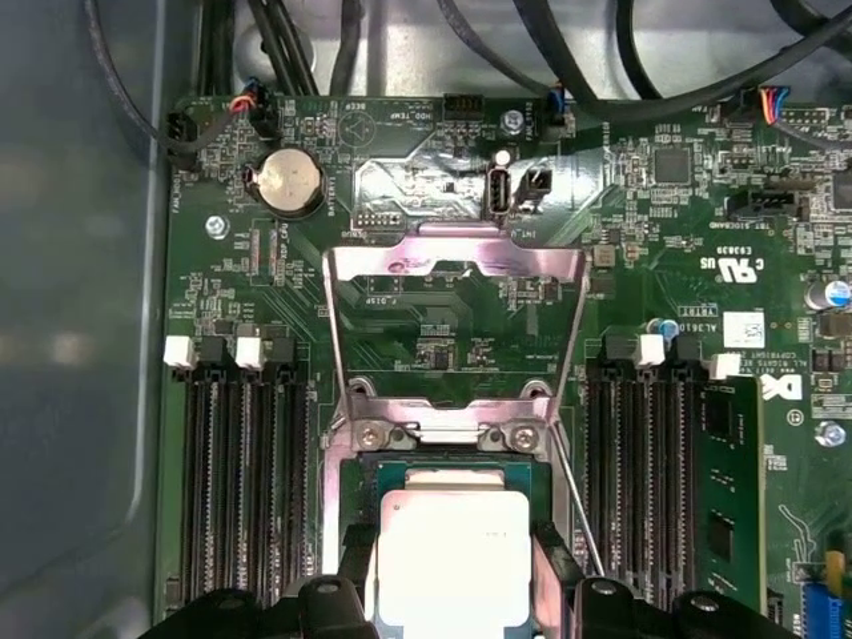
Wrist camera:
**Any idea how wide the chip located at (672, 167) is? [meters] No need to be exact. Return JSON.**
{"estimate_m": 0.01}

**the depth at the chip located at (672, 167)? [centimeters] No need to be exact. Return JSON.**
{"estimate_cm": 17}

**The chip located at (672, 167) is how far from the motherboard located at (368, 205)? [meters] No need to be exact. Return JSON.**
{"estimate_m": 0.10}

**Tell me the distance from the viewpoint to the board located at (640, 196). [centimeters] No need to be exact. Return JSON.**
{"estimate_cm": 17}

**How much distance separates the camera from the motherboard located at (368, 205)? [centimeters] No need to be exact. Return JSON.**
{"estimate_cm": 17}

